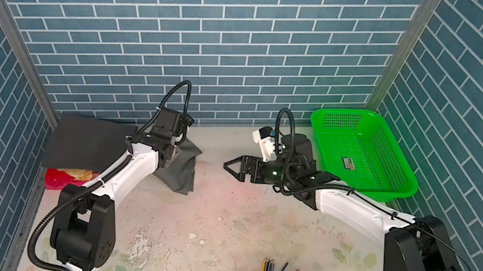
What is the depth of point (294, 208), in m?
1.01
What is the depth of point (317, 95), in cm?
116.6
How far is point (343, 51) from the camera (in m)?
1.03
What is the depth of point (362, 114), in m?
1.18
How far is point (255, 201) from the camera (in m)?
1.02
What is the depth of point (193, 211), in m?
1.00
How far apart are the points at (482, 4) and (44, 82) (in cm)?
126.2
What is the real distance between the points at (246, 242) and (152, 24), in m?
0.70
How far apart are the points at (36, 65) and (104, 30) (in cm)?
28.0
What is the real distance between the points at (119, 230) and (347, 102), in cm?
93.1
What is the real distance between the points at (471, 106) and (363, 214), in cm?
49.4
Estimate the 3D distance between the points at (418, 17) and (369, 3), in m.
0.15
